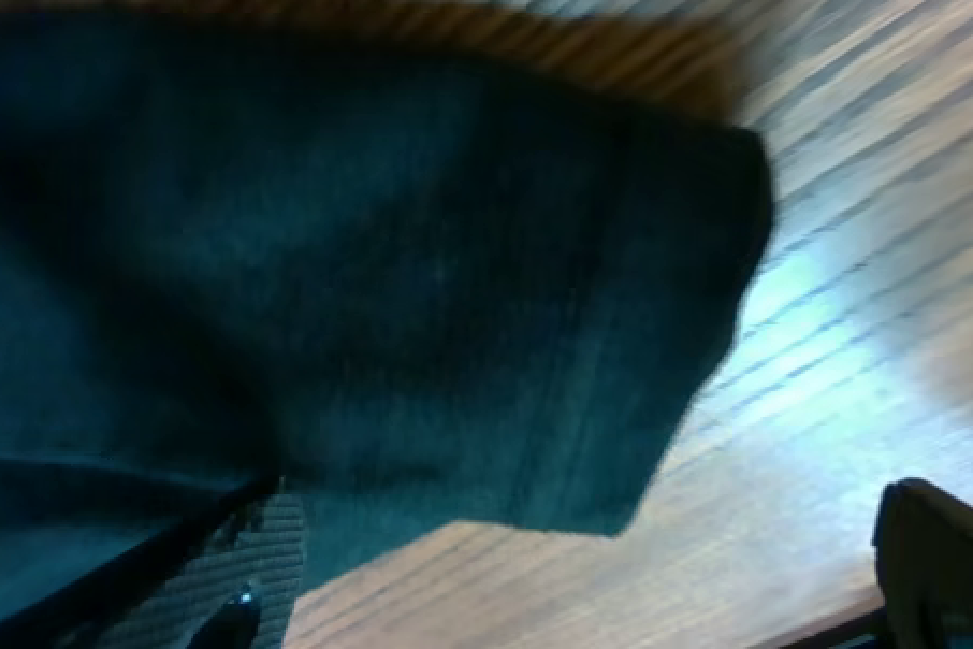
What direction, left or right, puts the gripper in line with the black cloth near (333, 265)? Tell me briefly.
The black cloth? left.

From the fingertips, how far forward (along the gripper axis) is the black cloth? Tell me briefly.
It's 5 millimetres.

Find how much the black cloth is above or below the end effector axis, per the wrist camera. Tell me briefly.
Nudge it 35 millimetres up.

